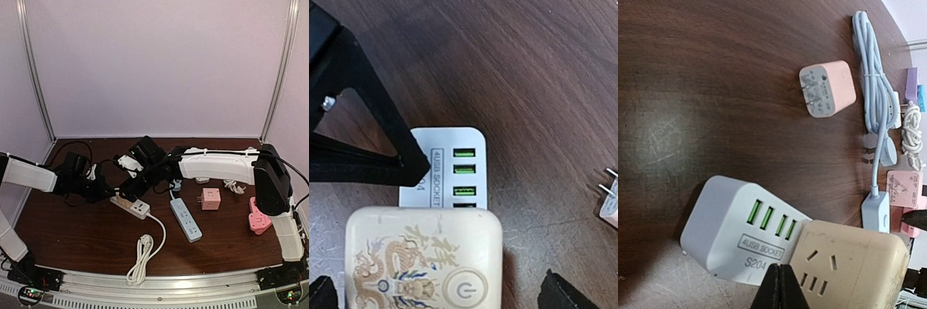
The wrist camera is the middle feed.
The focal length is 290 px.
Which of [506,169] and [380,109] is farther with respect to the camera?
[506,169]

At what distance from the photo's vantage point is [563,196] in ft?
0.625

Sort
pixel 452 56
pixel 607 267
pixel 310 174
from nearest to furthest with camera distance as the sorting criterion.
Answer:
pixel 310 174 → pixel 607 267 → pixel 452 56

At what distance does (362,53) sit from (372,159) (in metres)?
0.052

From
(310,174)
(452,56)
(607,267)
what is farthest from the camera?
(452,56)

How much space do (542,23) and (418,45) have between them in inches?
4.15

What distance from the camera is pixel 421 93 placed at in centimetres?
20.7

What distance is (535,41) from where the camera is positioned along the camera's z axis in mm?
218

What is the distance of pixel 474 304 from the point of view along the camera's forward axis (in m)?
0.090

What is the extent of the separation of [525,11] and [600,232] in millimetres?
184

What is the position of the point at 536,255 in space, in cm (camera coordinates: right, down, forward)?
(4.9, 6.6, 18.2)

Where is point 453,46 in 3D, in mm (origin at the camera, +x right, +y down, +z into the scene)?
(-7, -84, 216)

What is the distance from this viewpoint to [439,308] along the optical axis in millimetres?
90

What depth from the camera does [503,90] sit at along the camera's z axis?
0.681 feet

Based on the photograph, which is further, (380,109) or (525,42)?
(525,42)

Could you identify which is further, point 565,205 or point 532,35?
point 532,35

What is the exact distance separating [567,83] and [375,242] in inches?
7.05

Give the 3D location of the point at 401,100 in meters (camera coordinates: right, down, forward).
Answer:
(-0.045, -0.039, 0.206)

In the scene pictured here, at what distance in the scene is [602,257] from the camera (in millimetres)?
181

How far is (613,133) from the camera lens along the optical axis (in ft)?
0.658

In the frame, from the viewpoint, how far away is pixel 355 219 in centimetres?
9.7

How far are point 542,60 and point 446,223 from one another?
6.51 inches

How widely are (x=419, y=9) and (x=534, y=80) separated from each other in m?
0.114
